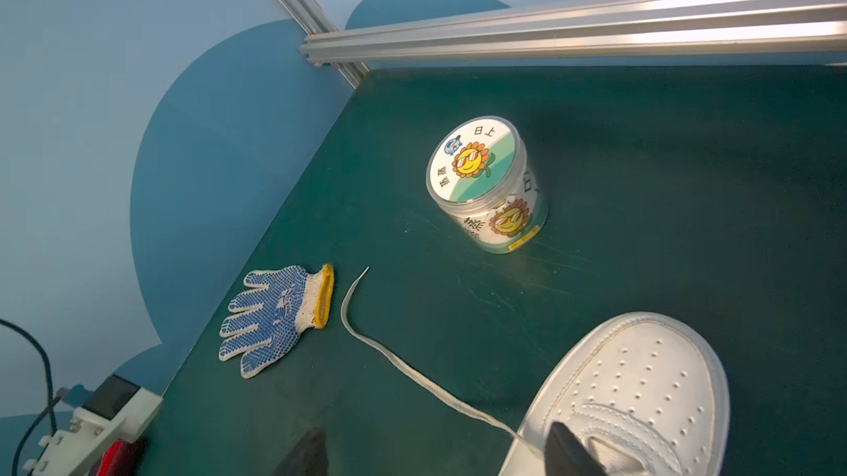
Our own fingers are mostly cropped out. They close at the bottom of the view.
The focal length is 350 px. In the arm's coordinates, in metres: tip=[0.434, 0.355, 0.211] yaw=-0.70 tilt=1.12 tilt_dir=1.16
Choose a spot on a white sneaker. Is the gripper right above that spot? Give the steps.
White sneaker: pixel (635, 389)
Spot straight below the gripper: (572, 464)
Offset right in the picture ≈ 0.051 m
Offset up in the picture ≈ 0.030 m
Picture right, in the arm's axes = (cos(yaw), sin(yaw)) = (cos(-0.70), sin(-0.70)) = (0.765, -0.644)
Picture up, in the arm's axes = (-sin(yaw), cos(yaw)) = (0.644, 0.765)
Move = offset right * picture right + offset up * picture up = 0.051 * (0.765, -0.644) + 0.030 * (0.644, 0.765) = (0.058, -0.010) m
New position = tip + move = (0.434, 0.355) + (0.058, -0.010) = (0.492, 0.345) m
Length of the move = sqrt(0.058^2 + (-0.010)^2) = 0.059 m
Lined up (within 0.02 m)? 0.059 >= 0.02, so no
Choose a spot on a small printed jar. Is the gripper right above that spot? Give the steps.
Small printed jar: pixel (483, 185)
Spot straight below the gripper: (572, 464)
Offset right in the picture ≈ -0.010 m
Offset up in the picture ≈ 0.168 m
Picture right, in the arm's axes = (cos(yaw), sin(yaw)) = (cos(-0.70), sin(-0.70)) = (0.765, -0.644)
Picture up, in the arm's axes = (-sin(yaw), cos(yaw)) = (0.644, 0.765)
Move = offset right * picture right + offset up * picture up = -0.010 * (0.765, -0.644) + 0.168 * (0.644, 0.765) = (0.101, 0.135) m
New position = tip + move = (0.434, 0.355) + (0.101, 0.135) = (0.535, 0.490) m
Length of the move = sqrt(0.101^2 + 0.135^2) = 0.169 m
Lined up (within 0.02 m)? 0.169 >= 0.02, so no
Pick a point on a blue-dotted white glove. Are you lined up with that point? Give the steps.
Blue-dotted white glove: pixel (281, 306)
Spot straight below the gripper: (572, 464)
Offset right in the picture ≈ -0.333 m
Offset up in the picture ≈ 0.177 m
Picture right, in the arm's axes = (cos(yaw), sin(yaw)) = (cos(-0.70), sin(-0.70)) = (0.765, -0.644)
Picture up, in the arm's axes = (-sin(yaw), cos(yaw)) = (0.644, 0.765)
Move = offset right * picture right + offset up * picture up = -0.333 * (0.765, -0.644) + 0.177 * (0.644, 0.765) = (-0.141, 0.350) m
New position = tip + move = (0.434, 0.355) + (-0.141, 0.350) = (0.293, 0.705) m
Length of the move = sqrt((-0.141)^2 + 0.350^2) = 0.377 m
Lined up (within 0.02 m)? 0.377 >= 0.02, so no
